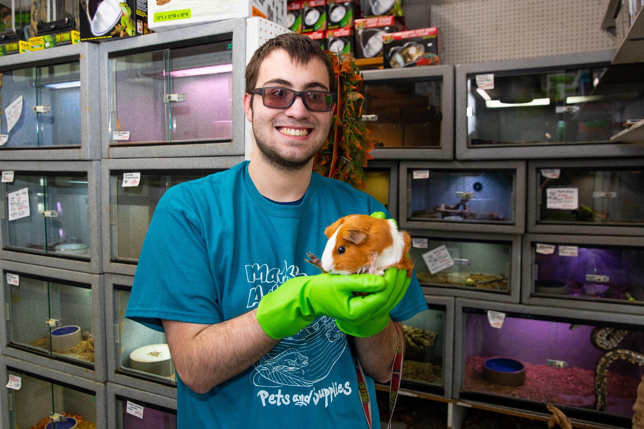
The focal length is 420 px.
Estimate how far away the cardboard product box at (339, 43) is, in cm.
299.8
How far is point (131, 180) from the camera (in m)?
2.061
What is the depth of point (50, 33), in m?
2.324
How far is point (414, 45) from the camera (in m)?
2.771
